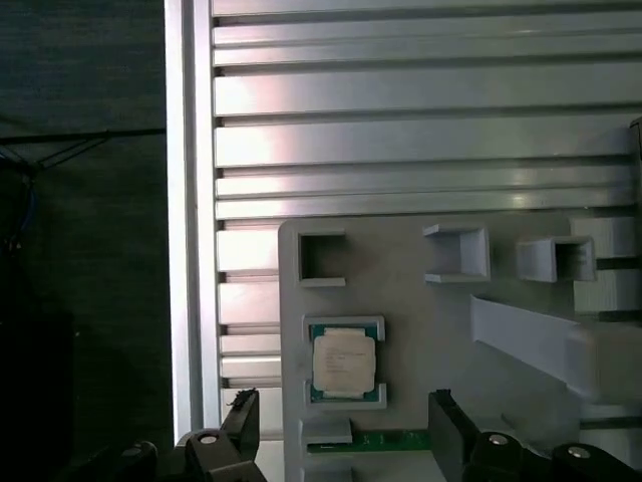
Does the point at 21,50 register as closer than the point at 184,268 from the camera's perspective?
No

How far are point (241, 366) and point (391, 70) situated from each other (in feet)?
0.83

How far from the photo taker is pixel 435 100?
30.5 centimetres

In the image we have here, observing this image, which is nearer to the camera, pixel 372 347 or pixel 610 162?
pixel 372 347

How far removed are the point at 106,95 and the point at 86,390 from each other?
86.5 centimetres

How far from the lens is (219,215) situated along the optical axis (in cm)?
30.5

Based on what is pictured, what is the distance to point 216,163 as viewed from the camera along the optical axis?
30.7 cm

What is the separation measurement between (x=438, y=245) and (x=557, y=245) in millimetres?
79

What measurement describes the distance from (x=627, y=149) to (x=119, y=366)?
123.1 cm

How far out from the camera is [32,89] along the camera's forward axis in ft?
3.90

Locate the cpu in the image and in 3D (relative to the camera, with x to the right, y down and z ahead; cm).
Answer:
(343, 363), at (1.7, 8.2, 27.7)

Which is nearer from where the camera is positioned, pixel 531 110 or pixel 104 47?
pixel 531 110

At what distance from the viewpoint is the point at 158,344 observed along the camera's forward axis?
1134 millimetres

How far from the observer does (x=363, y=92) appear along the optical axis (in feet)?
1.00

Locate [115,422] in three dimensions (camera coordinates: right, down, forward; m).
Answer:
(-0.581, 0.506, 1.126)

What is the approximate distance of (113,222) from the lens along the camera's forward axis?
1.16 metres

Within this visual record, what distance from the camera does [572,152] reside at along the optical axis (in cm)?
30.1

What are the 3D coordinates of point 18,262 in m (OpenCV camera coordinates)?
(-0.866, 0.050, 1.134)
